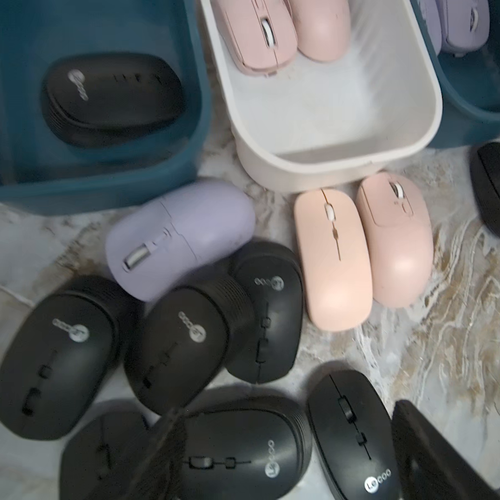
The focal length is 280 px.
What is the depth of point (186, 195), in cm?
19.4
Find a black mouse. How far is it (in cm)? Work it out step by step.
Location: (62, 355)
Edge pixels: (20, 328), (102, 382)
Apparent span = sqrt((102 - 20)**2 + (382 - 328)**2) = 98 px
Actual span ~ 5.7 cm
Distance = focal length * actual span / apparent span = 280 * 5.7 / 98 = 16.3 cm
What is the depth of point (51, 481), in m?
0.179
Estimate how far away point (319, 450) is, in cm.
19.9
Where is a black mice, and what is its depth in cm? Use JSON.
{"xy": [265, 266], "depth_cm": 19.9}
